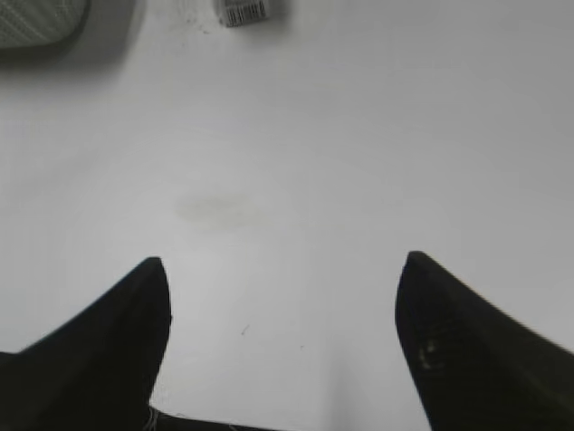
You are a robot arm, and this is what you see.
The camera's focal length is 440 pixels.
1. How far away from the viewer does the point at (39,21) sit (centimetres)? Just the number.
33.2
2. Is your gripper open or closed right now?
The gripper is open.
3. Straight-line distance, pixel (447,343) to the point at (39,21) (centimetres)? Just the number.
36.7
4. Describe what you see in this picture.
Two dark gripper fingers reach in from the bottom corners over a mostly bare, pale grey surface, with a grey mesh-like object and a small object with dark markings partly visible at the top edge.
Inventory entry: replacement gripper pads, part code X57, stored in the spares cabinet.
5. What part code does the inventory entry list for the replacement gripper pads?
The part code is X57.
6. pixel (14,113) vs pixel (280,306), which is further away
pixel (14,113)
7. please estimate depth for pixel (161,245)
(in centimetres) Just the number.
31.8
